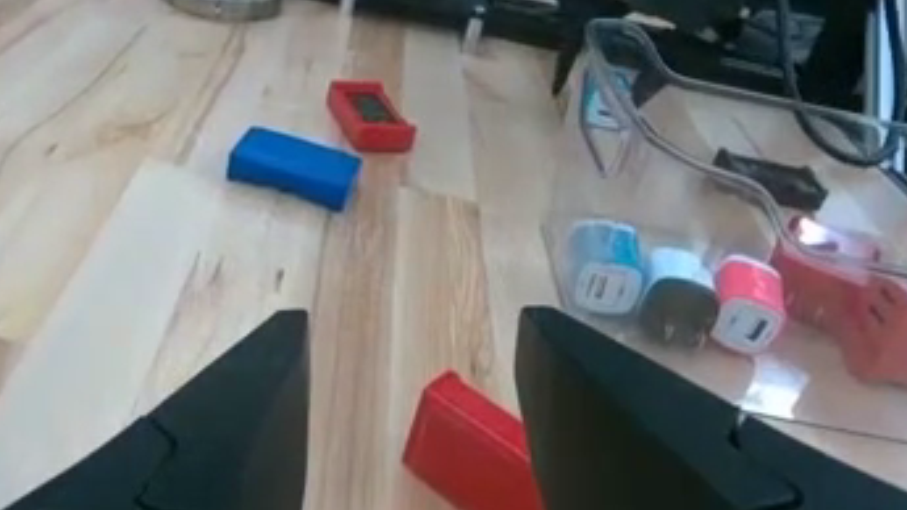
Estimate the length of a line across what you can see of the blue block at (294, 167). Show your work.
Real size ≈ 6.2 cm
Opposite edges: (234, 150), (350, 183)
Size in the image = √((350 − 234)² + (183 − 150)²) = 121 px
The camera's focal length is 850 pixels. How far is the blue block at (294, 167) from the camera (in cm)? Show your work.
Depth = focal length × real size ÷ size in the image = 850 × 6.2 ÷ 121 = 43.6 cm
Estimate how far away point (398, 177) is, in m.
0.48
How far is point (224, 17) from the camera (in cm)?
64.2
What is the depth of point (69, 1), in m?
0.61
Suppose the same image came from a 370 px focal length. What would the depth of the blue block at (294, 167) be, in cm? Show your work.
Depth = focal length × real size ÷ size in the image = 370 × 6.2 ÷ 121 = 19.0 cm
